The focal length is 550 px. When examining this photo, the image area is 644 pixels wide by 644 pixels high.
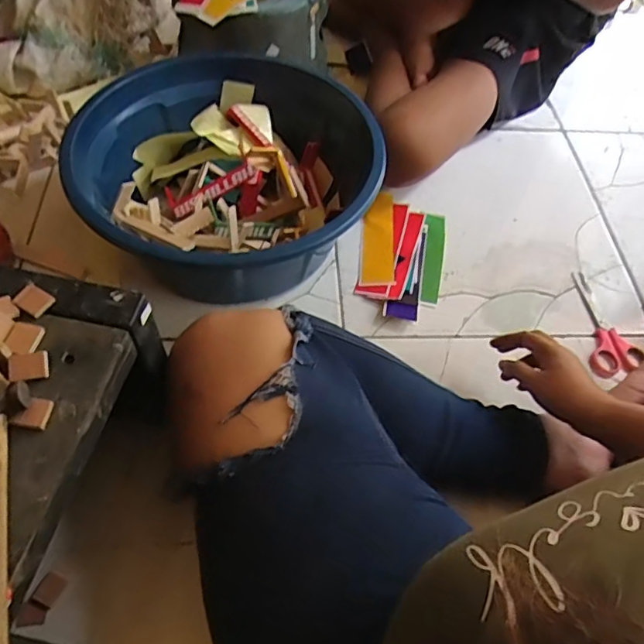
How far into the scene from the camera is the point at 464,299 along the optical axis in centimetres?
70.3

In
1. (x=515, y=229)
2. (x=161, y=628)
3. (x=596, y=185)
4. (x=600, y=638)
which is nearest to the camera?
(x=600, y=638)

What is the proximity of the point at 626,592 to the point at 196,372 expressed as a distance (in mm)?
364

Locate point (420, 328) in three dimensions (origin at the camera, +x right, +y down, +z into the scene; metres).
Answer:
(0.120, 0.008, 0.668)

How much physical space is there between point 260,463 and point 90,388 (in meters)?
0.134

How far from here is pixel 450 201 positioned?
2.542 feet

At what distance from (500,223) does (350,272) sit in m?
0.236

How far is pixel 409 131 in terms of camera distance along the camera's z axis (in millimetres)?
774

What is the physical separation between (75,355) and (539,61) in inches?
34.27

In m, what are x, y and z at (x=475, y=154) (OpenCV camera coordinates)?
(0.237, -0.258, 0.845)

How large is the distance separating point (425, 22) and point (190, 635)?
926mm

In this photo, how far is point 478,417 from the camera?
21.42 inches

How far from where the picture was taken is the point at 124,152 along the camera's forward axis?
706 millimetres

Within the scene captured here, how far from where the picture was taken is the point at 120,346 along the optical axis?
40.1 centimetres

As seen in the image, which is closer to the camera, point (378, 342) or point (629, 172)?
point (378, 342)

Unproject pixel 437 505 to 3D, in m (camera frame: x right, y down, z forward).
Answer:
(0.092, 0.146, 0.436)

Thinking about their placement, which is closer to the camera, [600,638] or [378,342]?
[600,638]

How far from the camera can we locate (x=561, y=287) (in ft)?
2.389

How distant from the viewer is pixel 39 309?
411 millimetres

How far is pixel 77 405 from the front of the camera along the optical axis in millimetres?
375

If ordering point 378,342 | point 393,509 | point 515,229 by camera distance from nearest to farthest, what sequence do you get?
point 393,509
point 378,342
point 515,229

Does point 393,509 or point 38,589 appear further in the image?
point 38,589

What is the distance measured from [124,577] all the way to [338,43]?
3.023 feet
